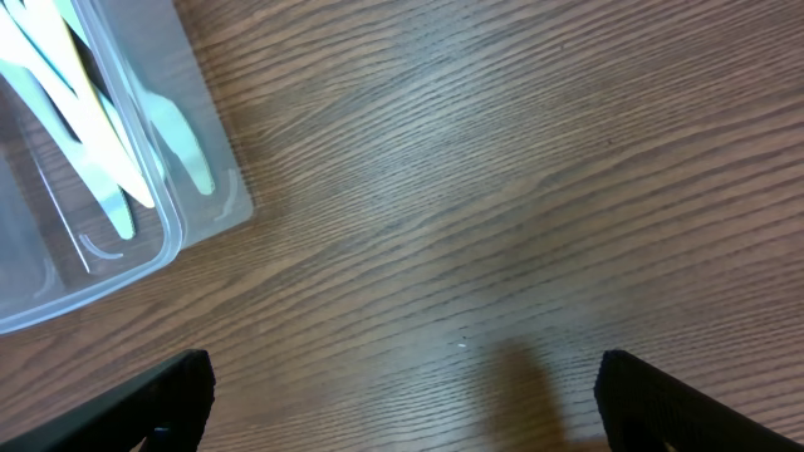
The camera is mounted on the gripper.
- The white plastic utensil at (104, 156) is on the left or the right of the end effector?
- Relative to the gripper, the white plastic utensil at (104, 156) is on the left.
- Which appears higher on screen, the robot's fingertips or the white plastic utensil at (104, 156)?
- The white plastic utensil at (104, 156) is higher in the picture.
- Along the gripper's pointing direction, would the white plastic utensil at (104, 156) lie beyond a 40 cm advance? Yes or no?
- No
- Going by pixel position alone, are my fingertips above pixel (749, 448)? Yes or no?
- Yes.
